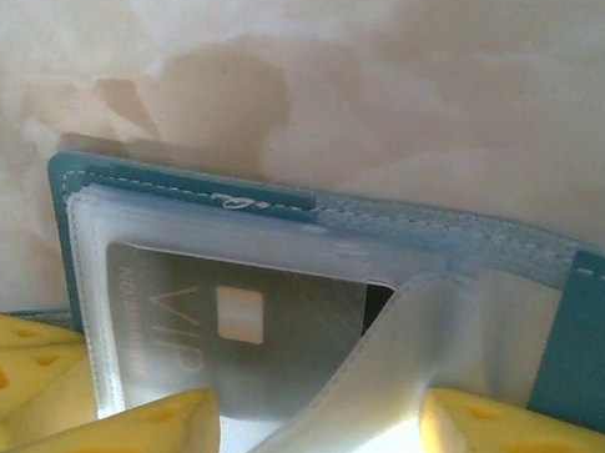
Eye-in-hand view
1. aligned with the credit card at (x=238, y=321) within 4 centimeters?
Yes.
